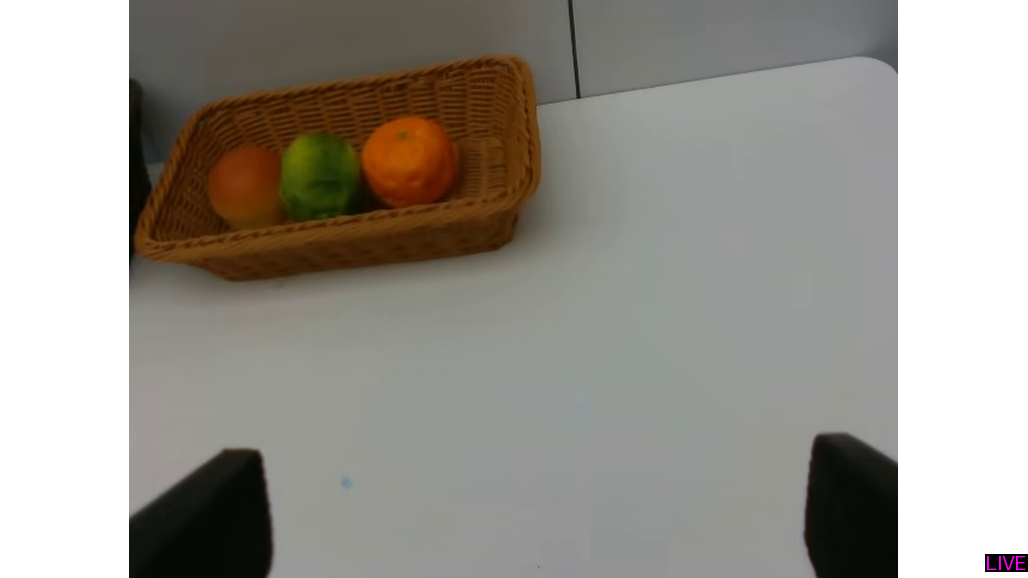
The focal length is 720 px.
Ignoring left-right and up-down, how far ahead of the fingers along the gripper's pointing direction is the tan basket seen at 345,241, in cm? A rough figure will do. 39 cm.
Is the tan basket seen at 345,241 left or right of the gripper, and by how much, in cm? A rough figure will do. 12 cm left.
